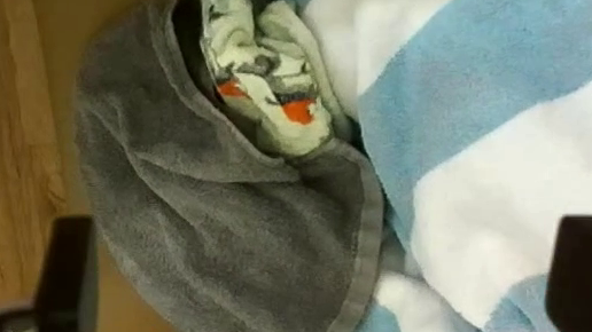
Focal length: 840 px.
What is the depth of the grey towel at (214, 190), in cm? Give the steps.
Physical span ~ 32.3 cm
Edge pixels: (82, 65), (355, 325)
Span in the image = sqrt((355 - 82)**2 + (325 - 65)**2) = 377 px
Distance from the camera = focal length * physical span / span in the image = 840 * 32.3 / 377 = 72.0 cm
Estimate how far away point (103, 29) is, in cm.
77.1
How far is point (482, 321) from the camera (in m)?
0.55
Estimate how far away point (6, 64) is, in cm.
135.0
